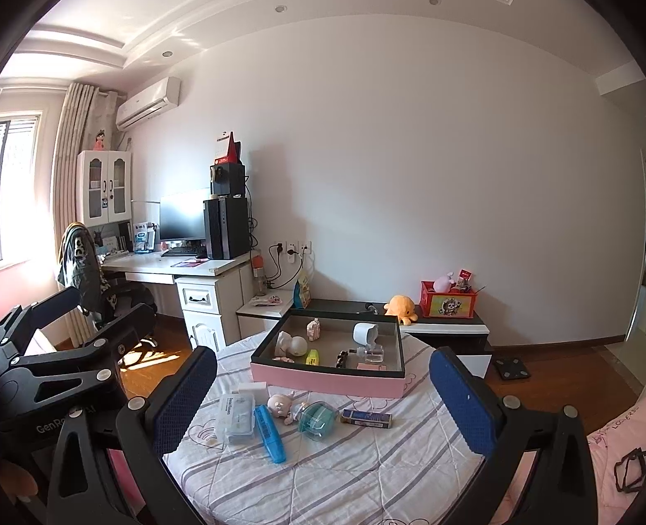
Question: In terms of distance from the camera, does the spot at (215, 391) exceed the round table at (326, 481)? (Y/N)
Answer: Y.

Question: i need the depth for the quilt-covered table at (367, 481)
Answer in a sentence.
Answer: From the viewpoint of this photo, the quilt-covered table at (367, 481) is 23 cm away.

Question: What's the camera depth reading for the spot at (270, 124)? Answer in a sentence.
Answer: From the viewpoint of this photo, the spot at (270, 124) is 158 cm away.

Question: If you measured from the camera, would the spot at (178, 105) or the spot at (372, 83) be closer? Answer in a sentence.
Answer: Comparing the spot at (178, 105) and the spot at (372, 83), the smaller distance from the camera belongs to the spot at (372, 83).

